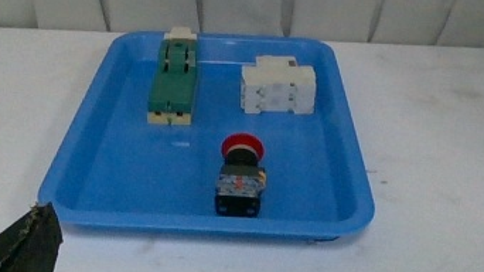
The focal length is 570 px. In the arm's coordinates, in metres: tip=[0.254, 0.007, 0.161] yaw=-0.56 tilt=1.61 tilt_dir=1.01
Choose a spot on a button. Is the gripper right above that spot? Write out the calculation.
Button: at (242, 176)
Going straight down, the gripper lands: below the image
Gap right in the image: about 0.010 m
Gap up in the image: about 0.298 m
Image right, in the arm's axes = (cos(yaw), sin(yaw)) = (cos(-0.56), sin(-0.56)) = (0.847, -0.531)
Image up, in the arm's axes = (-sin(yaw), cos(yaw)) = (0.531, 0.847)
Move = gap right * image right + gap up * image up = 0.010 * (0.847, -0.531) + 0.298 * (0.531, 0.847) = (0.167, 0.247) m
Goal = tip + move = (0.254, 0.007) + (0.167, 0.247) = (0.421, 0.254) m
Length of the move = sqrt(0.167^2 + 0.247^2) = 0.298 m
Lined up (within 0.02 m)? 0.298 >= 0.02, so no
